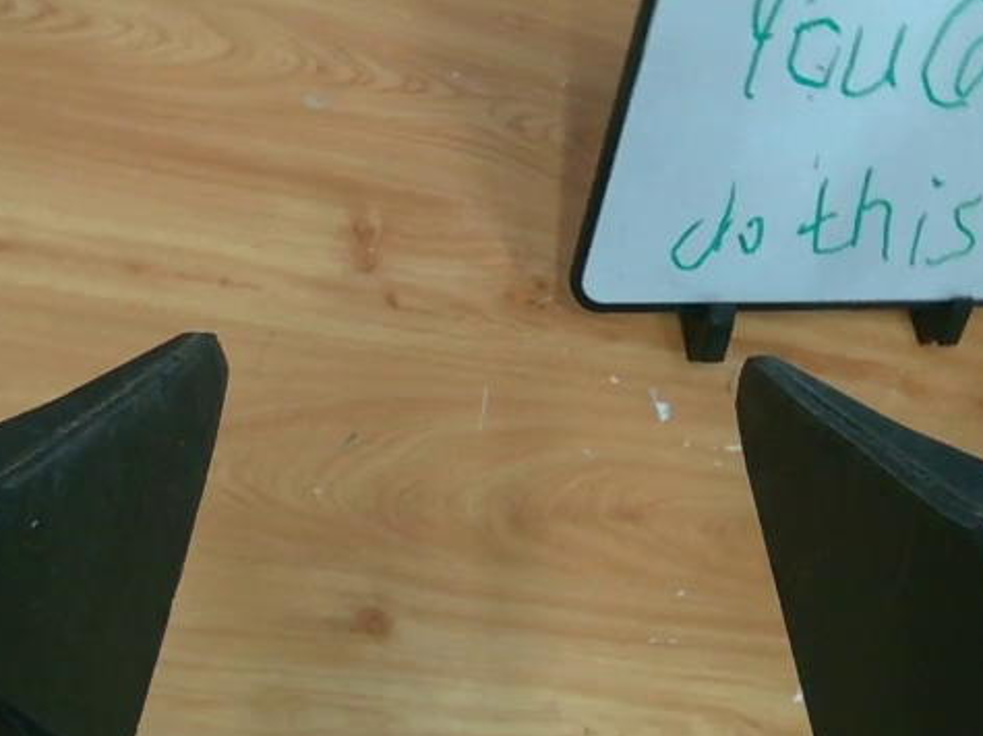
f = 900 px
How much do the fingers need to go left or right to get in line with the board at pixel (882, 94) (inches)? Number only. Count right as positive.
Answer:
7.0
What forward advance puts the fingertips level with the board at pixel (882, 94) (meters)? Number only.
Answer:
0.239
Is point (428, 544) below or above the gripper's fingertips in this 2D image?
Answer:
below
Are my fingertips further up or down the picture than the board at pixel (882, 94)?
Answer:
down
